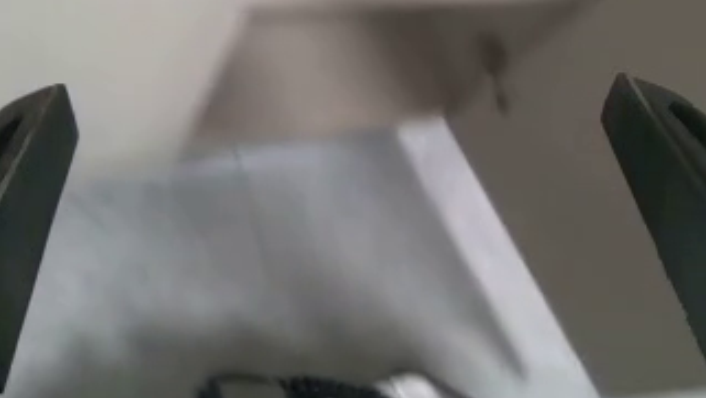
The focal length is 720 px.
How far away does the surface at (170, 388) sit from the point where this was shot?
About 826mm.
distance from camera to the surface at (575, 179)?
Around 807mm.
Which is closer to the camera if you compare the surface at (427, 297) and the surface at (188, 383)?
That would be the surface at (188, 383).
